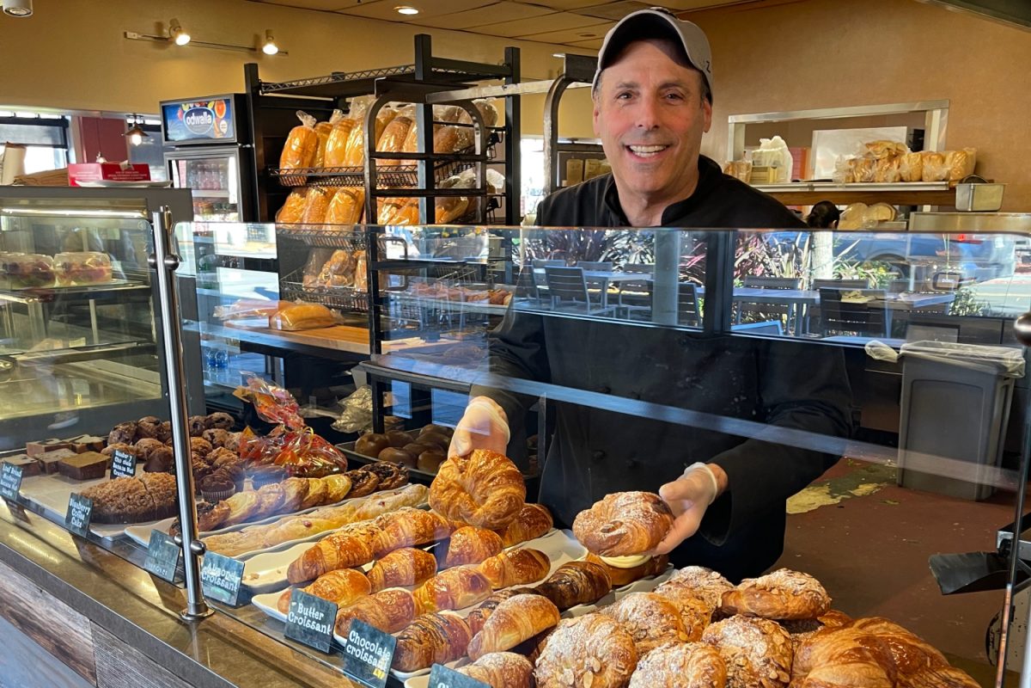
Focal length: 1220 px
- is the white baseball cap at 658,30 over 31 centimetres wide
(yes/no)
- no
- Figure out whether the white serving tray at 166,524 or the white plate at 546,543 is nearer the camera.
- the white plate
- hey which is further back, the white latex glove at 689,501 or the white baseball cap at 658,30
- the white baseball cap
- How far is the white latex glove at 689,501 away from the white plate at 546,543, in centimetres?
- 28.1 centimetres
